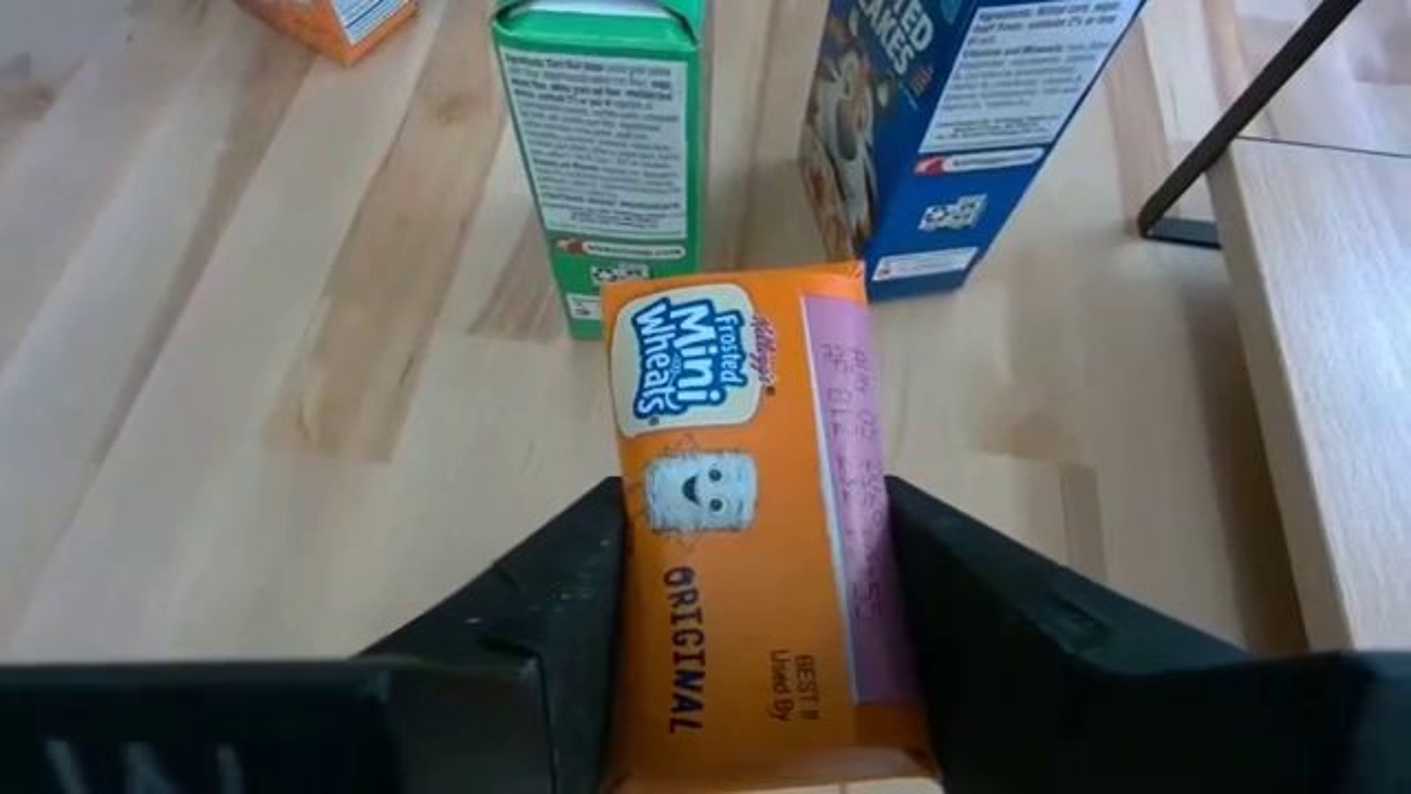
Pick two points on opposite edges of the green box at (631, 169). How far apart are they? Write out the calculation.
Real size: about 4.1 cm
Edge pixels: (523, 169), (702, 169)
Size in pixels = 702 - 523 = 179 px
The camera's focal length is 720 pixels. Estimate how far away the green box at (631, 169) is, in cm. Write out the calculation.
Distance from the camera = focal length * real size / size in pixels = 720 * 4.1 / 179 = 16.5 cm
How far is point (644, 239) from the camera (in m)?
0.187
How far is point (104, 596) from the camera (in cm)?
20.1
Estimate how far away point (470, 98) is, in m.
0.289
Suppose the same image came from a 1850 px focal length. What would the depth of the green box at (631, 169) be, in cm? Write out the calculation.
Distance from the camera = focal length * real size / size in pixels = 1850 * 4.1 / 179 = 42.4 cm
